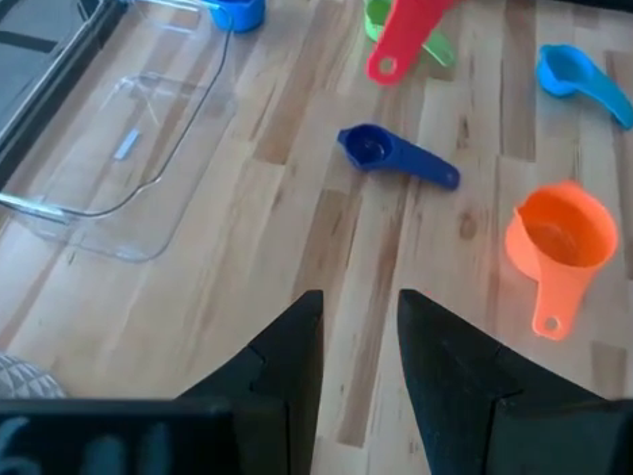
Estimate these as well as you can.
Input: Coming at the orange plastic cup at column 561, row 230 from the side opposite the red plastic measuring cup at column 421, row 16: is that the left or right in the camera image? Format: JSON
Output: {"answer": "right"}
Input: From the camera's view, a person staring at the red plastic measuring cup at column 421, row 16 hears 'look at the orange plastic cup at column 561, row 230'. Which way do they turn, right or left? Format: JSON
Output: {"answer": "right"}
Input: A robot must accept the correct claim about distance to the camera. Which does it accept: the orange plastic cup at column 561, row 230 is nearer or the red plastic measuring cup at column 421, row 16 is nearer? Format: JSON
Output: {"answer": "the red plastic measuring cup is nearer"}
